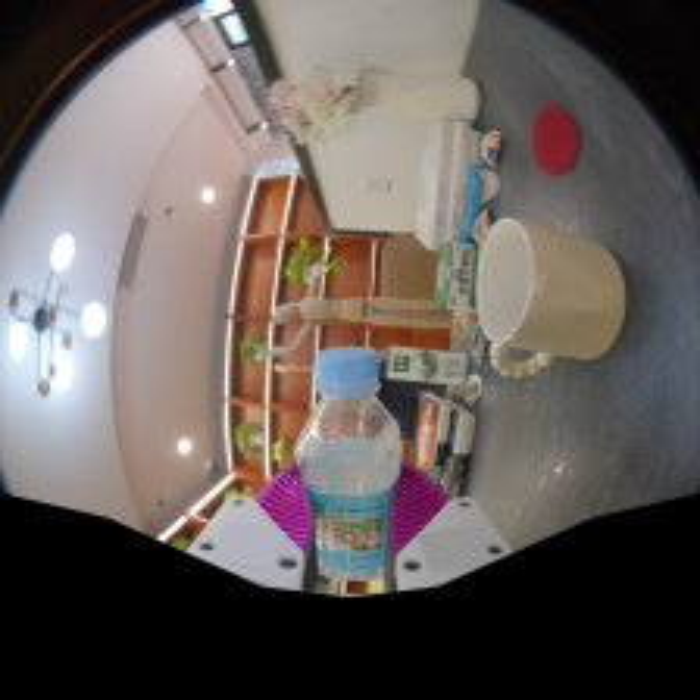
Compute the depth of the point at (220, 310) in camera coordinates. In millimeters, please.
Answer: 2450 mm.
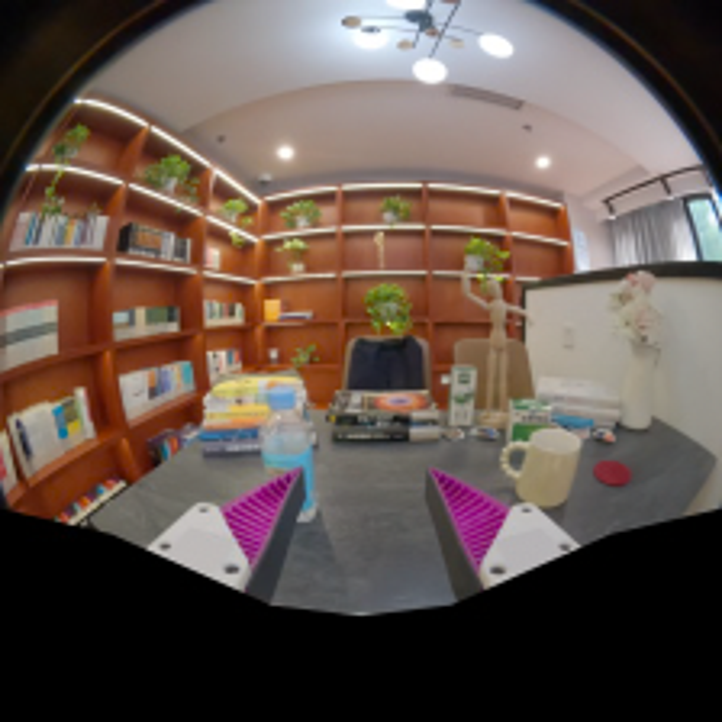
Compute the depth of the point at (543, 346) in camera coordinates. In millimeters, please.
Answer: 1169 mm.
